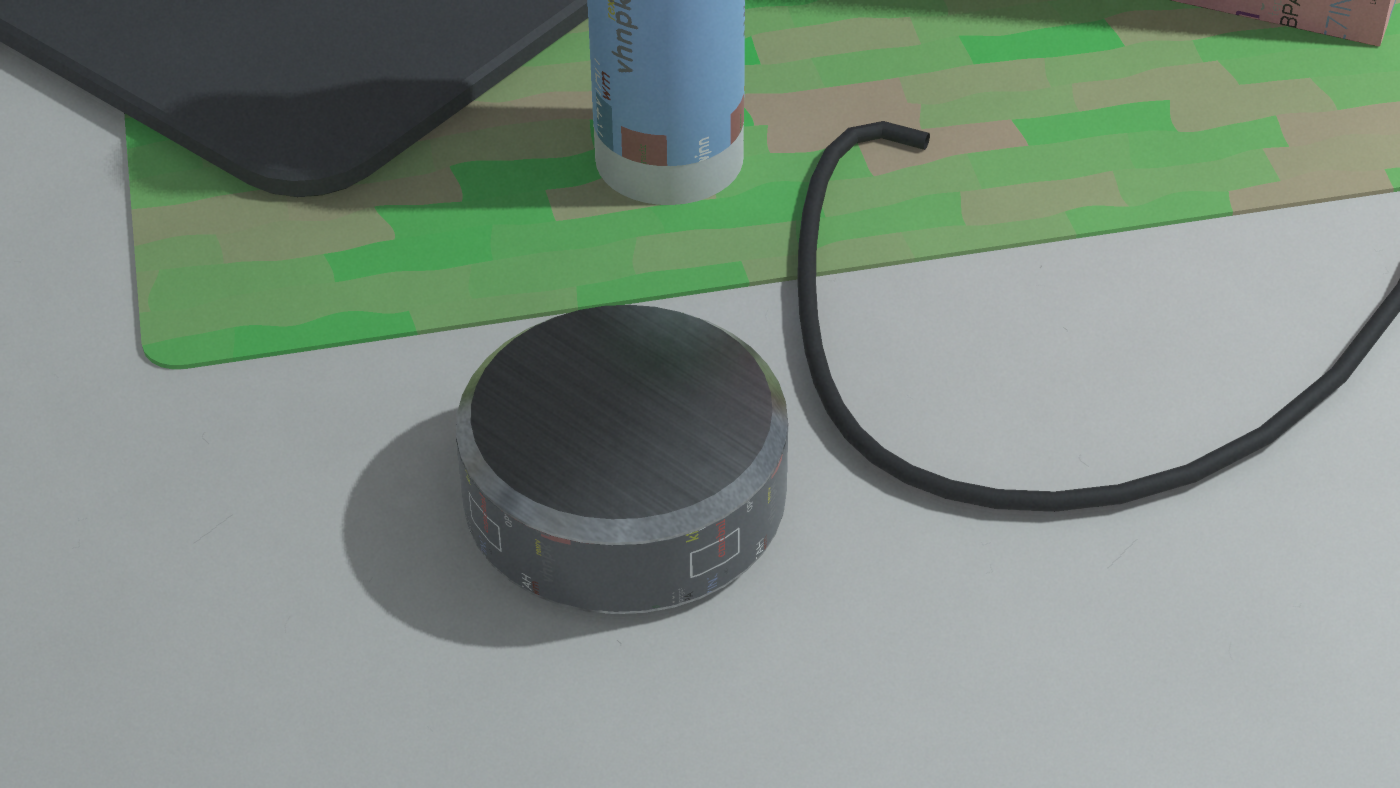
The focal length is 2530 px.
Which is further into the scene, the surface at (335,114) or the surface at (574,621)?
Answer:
the surface at (335,114)
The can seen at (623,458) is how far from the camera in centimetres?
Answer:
63.3cm
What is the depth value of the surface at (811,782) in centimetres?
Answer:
60.5cm
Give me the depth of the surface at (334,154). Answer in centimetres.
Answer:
75.5cm
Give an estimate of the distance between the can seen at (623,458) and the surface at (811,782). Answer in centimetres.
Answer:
9.3cm
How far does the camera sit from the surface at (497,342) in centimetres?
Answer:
71.4cm
